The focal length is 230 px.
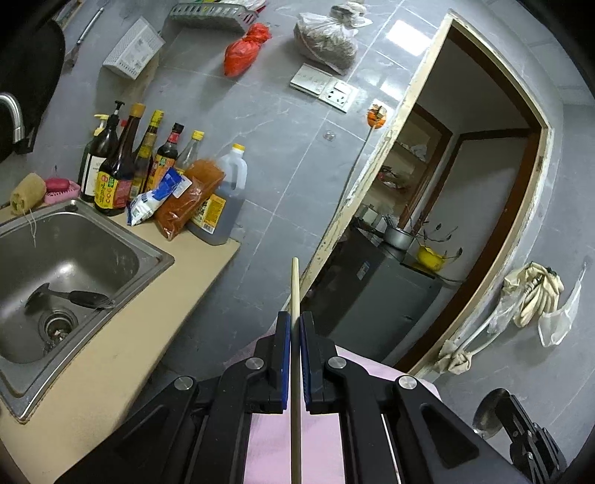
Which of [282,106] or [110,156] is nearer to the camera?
[110,156]

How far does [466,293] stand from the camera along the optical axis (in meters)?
0.787

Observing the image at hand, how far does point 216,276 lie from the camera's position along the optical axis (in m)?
0.449

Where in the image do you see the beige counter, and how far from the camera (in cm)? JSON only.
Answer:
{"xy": [148, 319], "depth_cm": 26.5}

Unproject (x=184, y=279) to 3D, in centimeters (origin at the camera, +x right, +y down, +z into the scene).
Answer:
(-20.0, 3.6, 38.4)

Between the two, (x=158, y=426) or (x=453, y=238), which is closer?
(x=158, y=426)

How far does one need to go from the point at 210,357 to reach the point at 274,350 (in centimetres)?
88.1

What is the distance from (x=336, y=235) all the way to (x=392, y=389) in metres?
0.593

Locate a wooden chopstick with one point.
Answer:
(294,275)

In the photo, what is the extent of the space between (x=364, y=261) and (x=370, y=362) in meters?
0.798

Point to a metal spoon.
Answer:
(487,413)

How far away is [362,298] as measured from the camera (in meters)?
1.106

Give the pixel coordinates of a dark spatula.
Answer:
(74, 296)

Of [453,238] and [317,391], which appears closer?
[317,391]

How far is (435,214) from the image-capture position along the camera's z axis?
4.907ft

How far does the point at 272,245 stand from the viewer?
644mm

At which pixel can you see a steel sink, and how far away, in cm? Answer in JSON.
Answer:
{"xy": [122, 245], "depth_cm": 36.6}

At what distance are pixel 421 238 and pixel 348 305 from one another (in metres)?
0.901

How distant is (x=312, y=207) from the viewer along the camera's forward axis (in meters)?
0.604

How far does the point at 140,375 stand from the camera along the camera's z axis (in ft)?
0.632

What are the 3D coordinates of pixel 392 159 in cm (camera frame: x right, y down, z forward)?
(86.3, -88.0, 173.6)

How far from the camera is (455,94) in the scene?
3.968 ft
